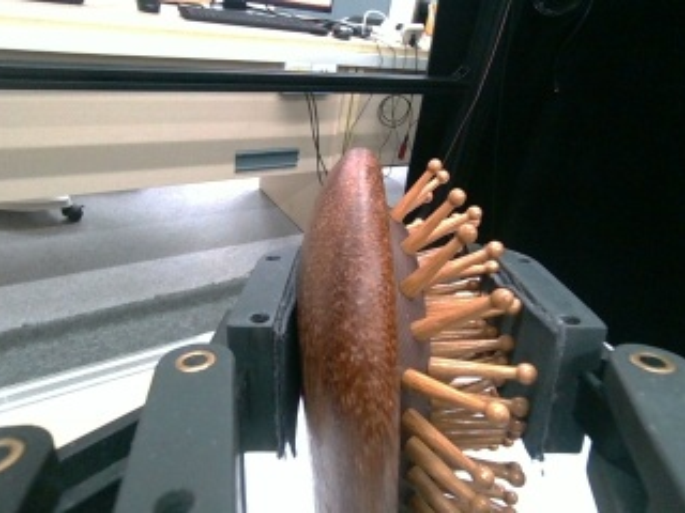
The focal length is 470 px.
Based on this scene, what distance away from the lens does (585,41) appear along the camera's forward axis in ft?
3.912

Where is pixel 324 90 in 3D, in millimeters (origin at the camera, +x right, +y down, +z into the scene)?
(-41, -375, 1049)

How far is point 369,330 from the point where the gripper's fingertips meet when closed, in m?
0.043

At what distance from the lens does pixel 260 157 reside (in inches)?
56.19

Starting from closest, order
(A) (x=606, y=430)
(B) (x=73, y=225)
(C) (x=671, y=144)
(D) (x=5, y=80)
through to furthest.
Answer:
1. (A) (x=606, y=430)
2. (D) (x=5, y=80)
3. (C) (x=671, y=144)
4. (B) (x=73, y=225)

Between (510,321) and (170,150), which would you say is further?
(170,150)

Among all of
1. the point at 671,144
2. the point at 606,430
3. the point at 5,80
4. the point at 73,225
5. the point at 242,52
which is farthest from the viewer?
the point at 73,225

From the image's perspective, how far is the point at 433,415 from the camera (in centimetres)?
9.0

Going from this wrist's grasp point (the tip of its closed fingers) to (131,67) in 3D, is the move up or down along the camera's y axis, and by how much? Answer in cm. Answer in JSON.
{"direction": "up", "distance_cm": 34.7}

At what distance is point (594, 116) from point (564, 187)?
20.2 cm

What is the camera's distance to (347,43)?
4.482 feet

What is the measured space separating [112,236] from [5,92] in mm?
675

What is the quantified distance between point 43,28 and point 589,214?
1.365m

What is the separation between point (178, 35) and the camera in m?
1.102

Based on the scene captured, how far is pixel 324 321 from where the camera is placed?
76 millimetres

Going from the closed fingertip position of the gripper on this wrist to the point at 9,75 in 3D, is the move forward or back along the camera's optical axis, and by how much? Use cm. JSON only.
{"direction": "forward", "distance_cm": 61.9}

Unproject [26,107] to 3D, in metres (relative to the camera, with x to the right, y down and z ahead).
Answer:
(-0.708, -0.334, 1.039)

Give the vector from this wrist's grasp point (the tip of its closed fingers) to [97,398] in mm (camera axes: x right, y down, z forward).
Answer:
(-205, 106, 255)

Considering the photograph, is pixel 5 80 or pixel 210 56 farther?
pixel 210 56

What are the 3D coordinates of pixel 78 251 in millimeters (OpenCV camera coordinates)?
(-860, -17, 1511)

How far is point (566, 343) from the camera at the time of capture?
7.8 centimetres

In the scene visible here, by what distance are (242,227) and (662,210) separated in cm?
133.7

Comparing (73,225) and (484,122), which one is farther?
(73,225)

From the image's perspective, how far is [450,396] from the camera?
0.271 ft

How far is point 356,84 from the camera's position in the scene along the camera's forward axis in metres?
1.093

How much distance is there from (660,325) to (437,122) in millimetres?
773

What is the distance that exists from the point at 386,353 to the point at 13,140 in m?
1.283
